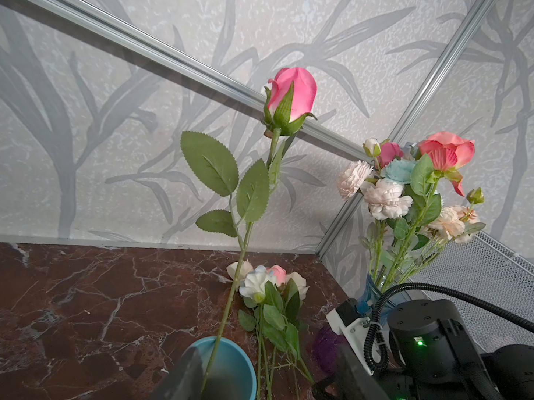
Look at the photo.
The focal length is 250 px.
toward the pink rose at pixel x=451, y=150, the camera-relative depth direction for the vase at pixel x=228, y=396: farther
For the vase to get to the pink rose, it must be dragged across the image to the right.
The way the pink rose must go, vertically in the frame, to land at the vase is down.
